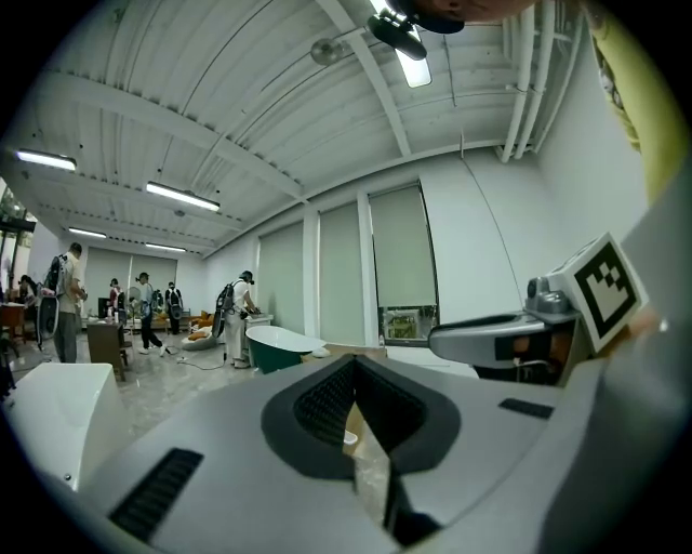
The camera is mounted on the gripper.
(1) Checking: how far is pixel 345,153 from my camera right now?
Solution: About 182.9cm.
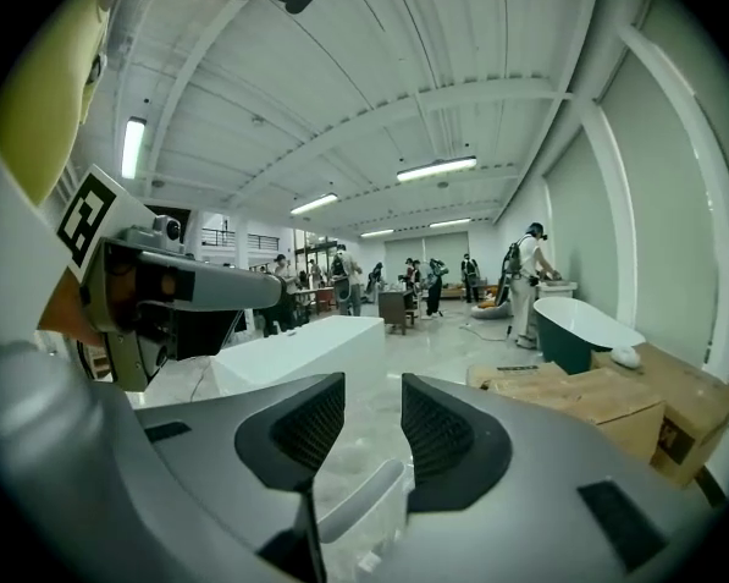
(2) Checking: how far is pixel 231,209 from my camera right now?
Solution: About 318.6cm.
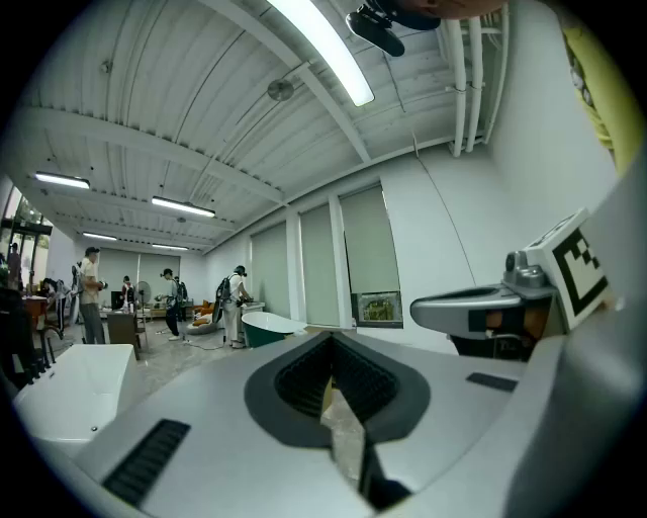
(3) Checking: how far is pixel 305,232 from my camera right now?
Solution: About 279.7cm.
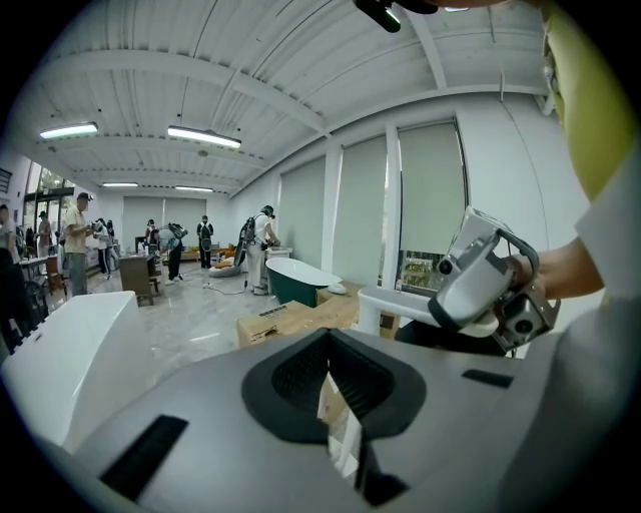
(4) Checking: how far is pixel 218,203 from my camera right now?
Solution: About 470.1cm.
